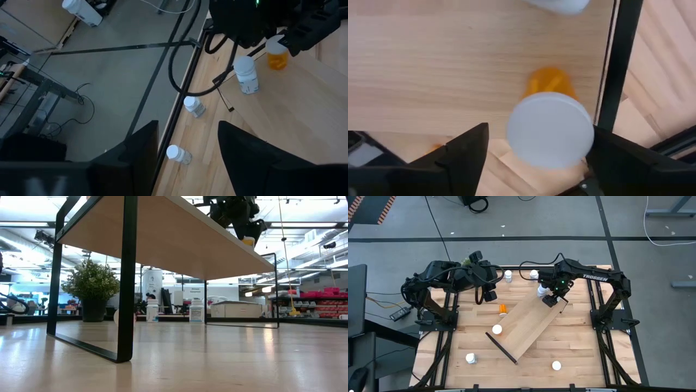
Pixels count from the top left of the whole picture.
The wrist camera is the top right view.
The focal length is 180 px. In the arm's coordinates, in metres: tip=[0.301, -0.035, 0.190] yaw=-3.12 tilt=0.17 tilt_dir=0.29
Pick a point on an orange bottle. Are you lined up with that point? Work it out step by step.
Orange bottle: pixel (550, 128)
Going straight down, the gripper lands at: (537, 128)
Offset right in the picture ≈ 0.007 m
Offset up in the picture ≈ 0.013 m
Picture right, in the arm's axes = (cos(yaw), sin(yaw)) = (cos(-3.12), sin(-3.12)) = (-1.000, -0.022)
Picture up, in the arm's axes = (-sin(yaw), cos(yaw)) = (0.022, -1.000)
Move = offset right * picture right + offset up * picture up = 0.007 * (-1.000, -0.022) + 0.013 * (0.022, -1.000) = (-0.007, -0.013) m
New position = tip + move = (0.301, -0.035) + (-0.007, -0.013) = (0.294, -0.048) m
Length of the move = sqrt((-0.007)^2 + (-0.013)^2) = 0.015 m
Lined up (within 0.02 m)? 0.015 < 0.02, so yes
